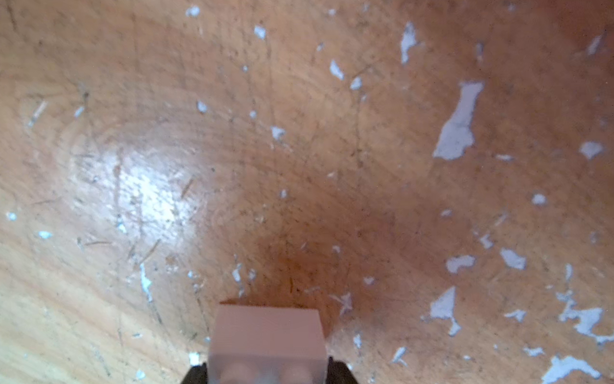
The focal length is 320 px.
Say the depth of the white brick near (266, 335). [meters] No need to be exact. Roughly 0.09 meters.
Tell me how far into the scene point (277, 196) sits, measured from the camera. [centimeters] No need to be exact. About 9 centimeters from the camera.
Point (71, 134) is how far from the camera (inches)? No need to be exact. About 3 inches from the camera.
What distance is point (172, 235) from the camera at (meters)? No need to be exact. 0.09 meters or so.
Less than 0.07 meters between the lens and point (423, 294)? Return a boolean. false
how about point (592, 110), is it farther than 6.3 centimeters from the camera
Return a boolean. true
